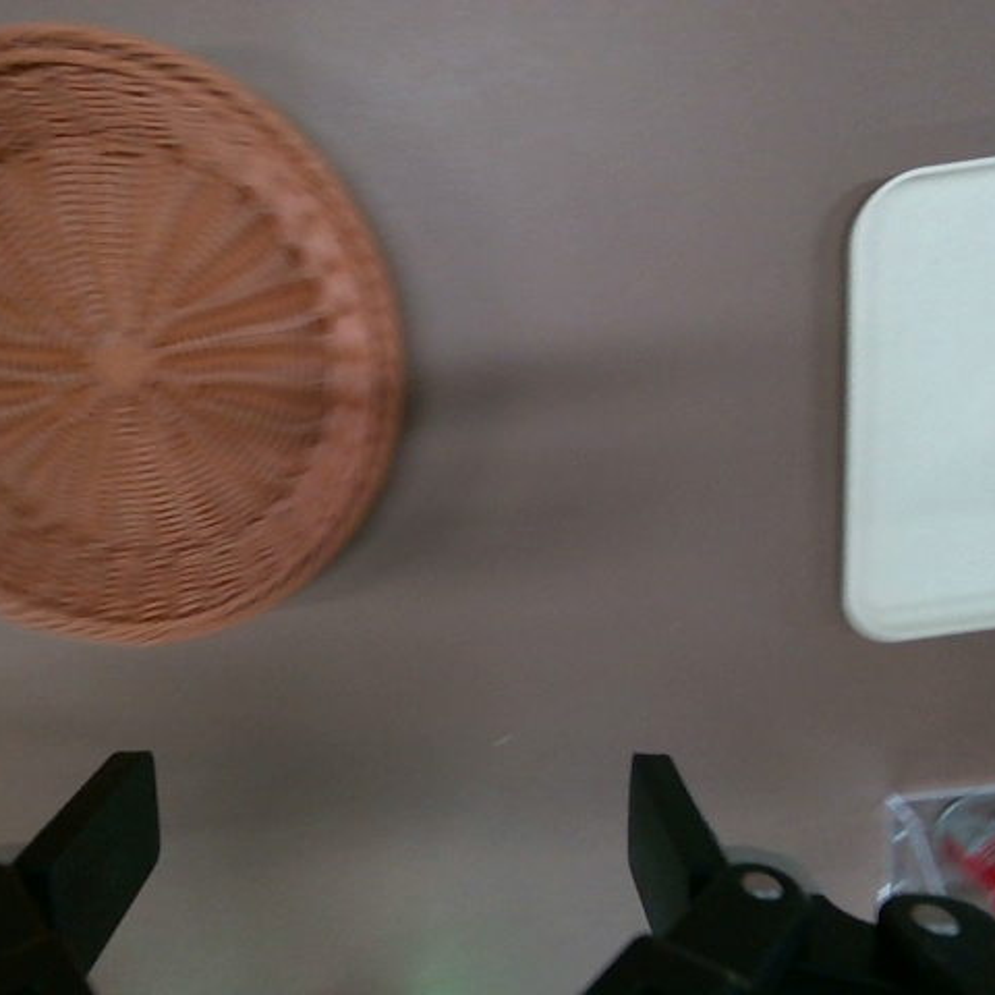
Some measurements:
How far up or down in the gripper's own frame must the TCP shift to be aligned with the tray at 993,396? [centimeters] Go 6.6 cm up.
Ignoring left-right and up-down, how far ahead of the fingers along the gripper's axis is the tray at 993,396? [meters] Around 0.292 m to go.
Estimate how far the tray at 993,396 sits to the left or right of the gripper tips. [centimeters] Roughly 31.0 cm to the right.
